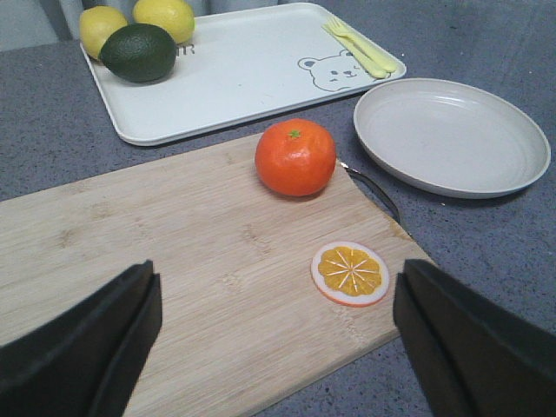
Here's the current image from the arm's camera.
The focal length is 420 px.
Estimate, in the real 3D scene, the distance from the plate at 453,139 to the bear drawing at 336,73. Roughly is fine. ~7in
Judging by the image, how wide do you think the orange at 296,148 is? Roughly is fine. Roughly 3in.
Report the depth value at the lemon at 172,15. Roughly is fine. 22in or so.
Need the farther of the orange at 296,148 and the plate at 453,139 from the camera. It's the plate.
